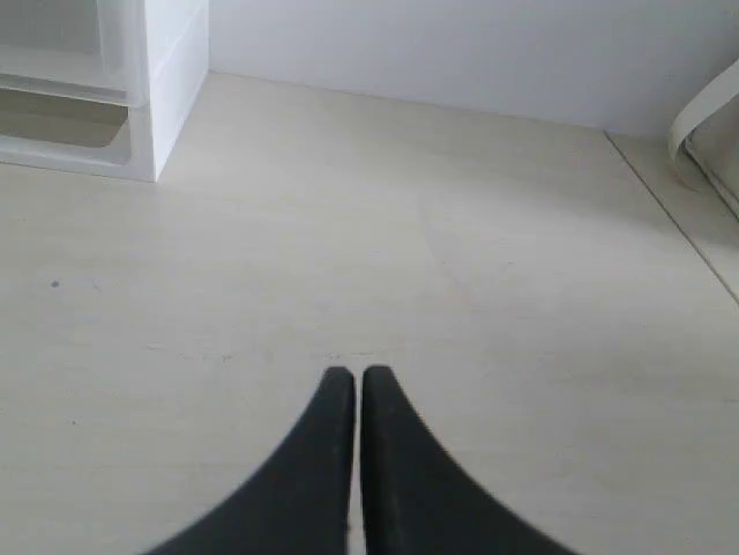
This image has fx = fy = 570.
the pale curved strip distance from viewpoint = 61 centimeters
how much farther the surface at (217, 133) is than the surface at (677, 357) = 14 centimeters
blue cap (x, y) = Can't see any blue cap
